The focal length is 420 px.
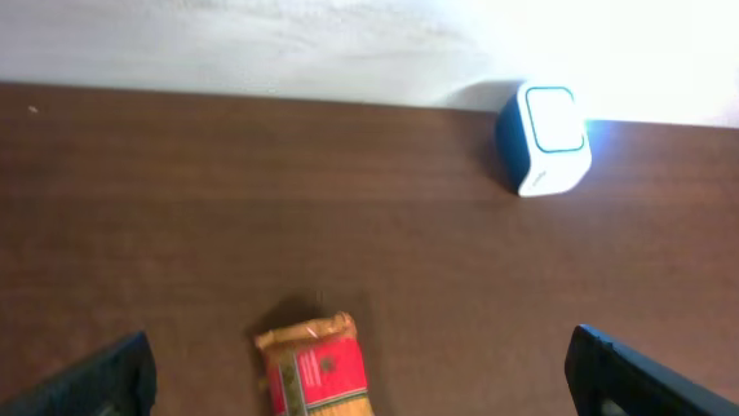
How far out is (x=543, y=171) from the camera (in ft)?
1.637

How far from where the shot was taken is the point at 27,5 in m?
0.401

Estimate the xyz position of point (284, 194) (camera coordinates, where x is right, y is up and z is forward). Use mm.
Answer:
(-95, 15, 468)

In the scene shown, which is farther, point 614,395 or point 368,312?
point 368,312

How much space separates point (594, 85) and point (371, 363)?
1.600ft

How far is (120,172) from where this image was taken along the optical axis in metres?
0.439

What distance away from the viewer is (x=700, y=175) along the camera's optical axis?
639 mm

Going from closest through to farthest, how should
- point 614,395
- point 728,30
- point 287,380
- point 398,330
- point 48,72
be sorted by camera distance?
point 614,395
point 287,380
point 398,330
point 48,72
point 728,30

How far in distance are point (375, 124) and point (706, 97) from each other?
515mm

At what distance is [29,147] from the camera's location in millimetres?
430

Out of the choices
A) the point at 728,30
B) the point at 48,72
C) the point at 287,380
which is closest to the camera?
the point at 287,380

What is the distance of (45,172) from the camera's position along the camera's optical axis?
0.421 meters

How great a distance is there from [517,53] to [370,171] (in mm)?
236

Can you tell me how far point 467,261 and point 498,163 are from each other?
0.522 ft

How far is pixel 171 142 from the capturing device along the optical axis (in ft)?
1.540

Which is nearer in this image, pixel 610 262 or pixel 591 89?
pixel 610 262

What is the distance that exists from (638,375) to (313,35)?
46.6 cm

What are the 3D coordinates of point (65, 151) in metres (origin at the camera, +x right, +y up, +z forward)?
(-0.324, 0.060, 0.436)

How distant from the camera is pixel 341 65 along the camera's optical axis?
0.509 m

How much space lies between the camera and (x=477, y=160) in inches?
21.87

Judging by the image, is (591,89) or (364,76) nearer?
(364,76)

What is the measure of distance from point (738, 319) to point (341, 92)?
56.8 cm

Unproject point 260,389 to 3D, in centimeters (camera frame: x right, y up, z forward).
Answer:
(-9.6, -15.9, 36.6)
